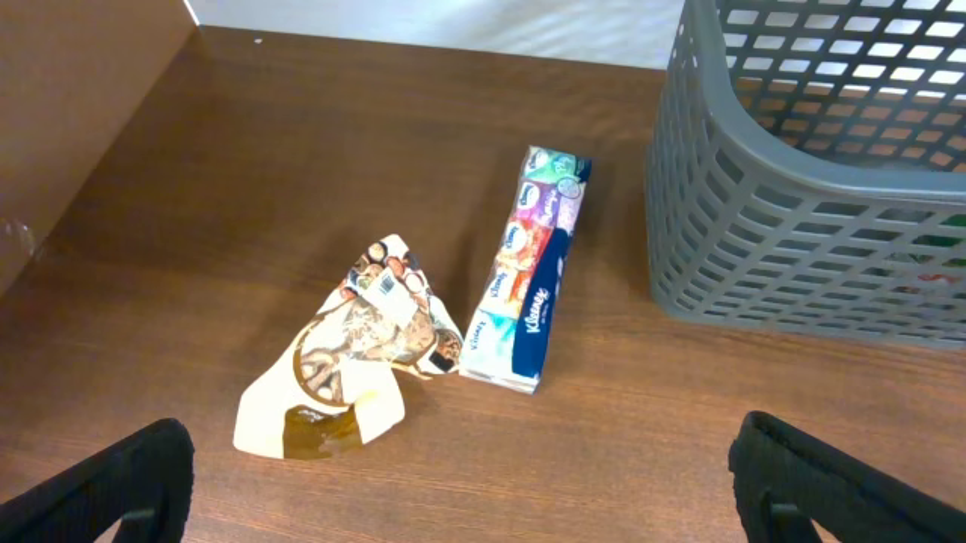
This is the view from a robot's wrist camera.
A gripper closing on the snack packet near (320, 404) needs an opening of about 11.7 cm.
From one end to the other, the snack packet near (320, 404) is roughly 19.1 cm.
